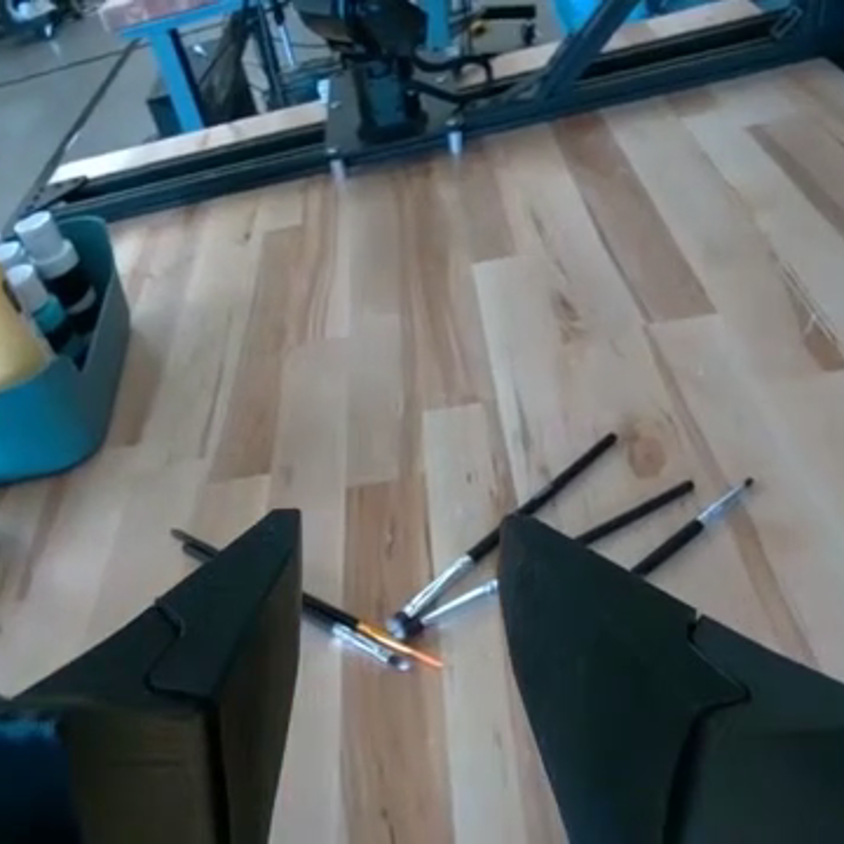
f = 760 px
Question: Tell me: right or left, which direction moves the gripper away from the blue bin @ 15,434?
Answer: Right.

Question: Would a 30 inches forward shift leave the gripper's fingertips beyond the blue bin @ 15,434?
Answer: Yes.

